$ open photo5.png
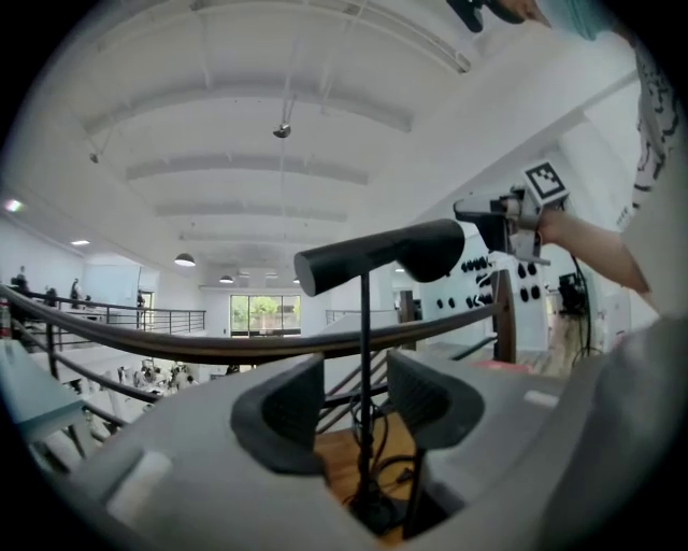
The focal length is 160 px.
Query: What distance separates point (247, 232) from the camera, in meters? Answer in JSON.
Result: {"value_m": 5.04}
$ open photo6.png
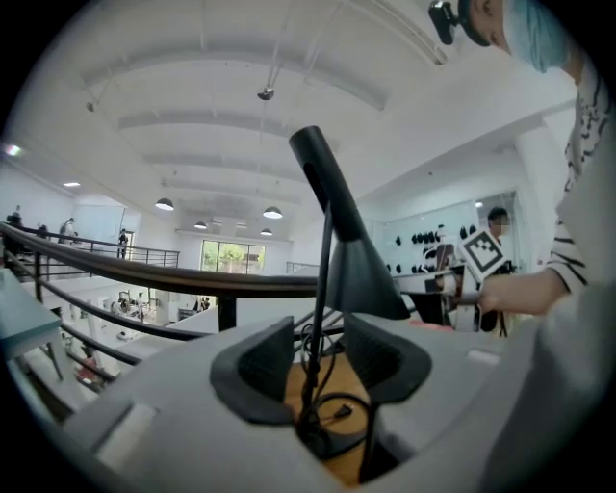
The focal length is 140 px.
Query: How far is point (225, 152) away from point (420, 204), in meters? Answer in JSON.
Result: {"value_m": 5.63}
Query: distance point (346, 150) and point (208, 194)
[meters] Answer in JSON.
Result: {"value_m": 5.47}
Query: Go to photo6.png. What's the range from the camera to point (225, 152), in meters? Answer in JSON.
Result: {"value_m": 3.44}
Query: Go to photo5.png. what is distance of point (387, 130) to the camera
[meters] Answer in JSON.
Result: {"value_m": 2.34}
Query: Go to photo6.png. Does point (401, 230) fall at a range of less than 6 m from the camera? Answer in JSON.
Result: {"value": true}
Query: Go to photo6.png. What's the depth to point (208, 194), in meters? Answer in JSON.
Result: {"value_m": 5.04}
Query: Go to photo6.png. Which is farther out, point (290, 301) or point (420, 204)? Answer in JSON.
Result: {"value": "point (420, 204)"}
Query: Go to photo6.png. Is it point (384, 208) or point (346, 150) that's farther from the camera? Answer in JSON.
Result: {"value": "point (384, 208)"}
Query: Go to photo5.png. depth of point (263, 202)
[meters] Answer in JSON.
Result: {"value_m": 4.05}
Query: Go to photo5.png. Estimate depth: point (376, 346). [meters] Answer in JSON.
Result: {"value_m": 0.55}
